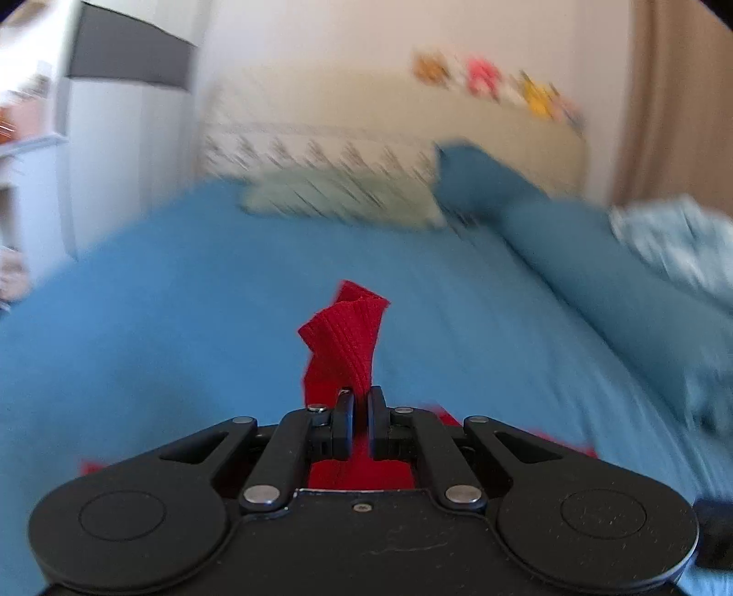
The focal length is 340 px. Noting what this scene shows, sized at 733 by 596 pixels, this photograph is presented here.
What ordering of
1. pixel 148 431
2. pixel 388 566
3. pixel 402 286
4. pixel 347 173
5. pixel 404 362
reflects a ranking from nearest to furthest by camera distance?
pixel 388 566, pixel 148 431, pixel 404 362, pixel 402 286, pixel 347 173

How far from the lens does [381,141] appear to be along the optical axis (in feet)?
4.171

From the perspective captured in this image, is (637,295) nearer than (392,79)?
Yes

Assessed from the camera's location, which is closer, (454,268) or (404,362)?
(404,362)

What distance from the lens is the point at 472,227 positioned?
1173 mm

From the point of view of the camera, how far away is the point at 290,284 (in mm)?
615

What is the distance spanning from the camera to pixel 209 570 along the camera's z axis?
0.037 m

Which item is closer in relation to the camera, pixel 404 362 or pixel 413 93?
pixel 404 362

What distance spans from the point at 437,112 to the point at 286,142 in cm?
65.0

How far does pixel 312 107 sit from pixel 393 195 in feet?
1.872

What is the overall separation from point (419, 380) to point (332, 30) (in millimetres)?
1489

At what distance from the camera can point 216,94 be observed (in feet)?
3.692

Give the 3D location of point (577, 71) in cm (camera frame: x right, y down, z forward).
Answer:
(111.2, -126.8, 116.2)

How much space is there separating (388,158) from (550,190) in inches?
31.69

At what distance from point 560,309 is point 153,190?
56.39 inches

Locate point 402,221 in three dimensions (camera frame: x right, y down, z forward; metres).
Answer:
(0.114, -0.291, 1.050)

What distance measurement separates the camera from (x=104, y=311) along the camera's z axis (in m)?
0.419

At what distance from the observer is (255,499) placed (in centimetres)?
5.7

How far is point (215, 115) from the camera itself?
3.814 feet

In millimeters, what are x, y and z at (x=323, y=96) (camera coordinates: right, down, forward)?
(-179, -890, 1178)

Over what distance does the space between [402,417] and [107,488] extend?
0.088 m

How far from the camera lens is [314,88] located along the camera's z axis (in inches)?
45.68

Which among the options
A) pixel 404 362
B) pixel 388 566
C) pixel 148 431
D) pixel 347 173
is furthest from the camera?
pixel 347 173
